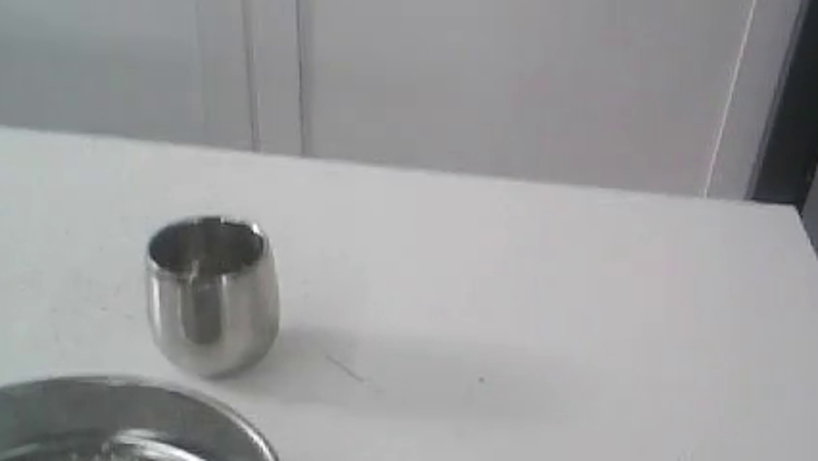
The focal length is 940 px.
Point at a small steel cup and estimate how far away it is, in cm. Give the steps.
Location: (212, 283)
Edge pixels: (209, 217), (216, 374)
Size in the image = √((216 − 209)² + (374 − 217)²) = 157 px
Physical size ≈ 9.9 cm
Distance from the camera = focal length × physical size ÷ size in the image = 940 × 9.9 ÷ 157 = 59.3 cm
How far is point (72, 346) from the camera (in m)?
0.610
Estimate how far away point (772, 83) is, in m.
1.128
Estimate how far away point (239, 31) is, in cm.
116.4
